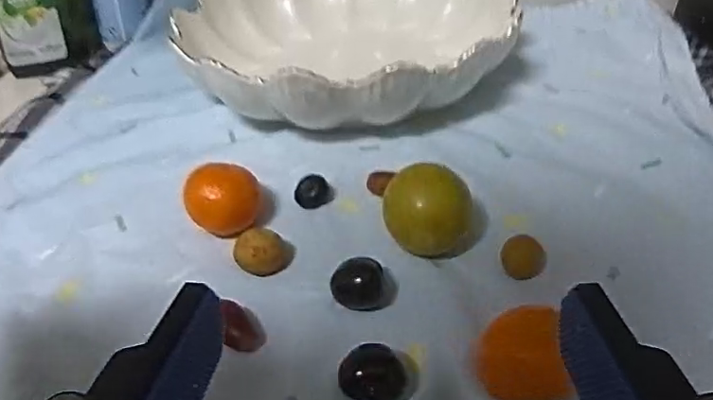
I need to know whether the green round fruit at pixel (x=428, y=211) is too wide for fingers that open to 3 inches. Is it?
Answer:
No.
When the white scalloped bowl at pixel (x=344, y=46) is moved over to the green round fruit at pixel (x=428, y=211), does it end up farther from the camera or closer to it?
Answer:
closer
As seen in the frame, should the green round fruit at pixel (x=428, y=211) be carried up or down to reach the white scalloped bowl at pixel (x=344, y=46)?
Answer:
up
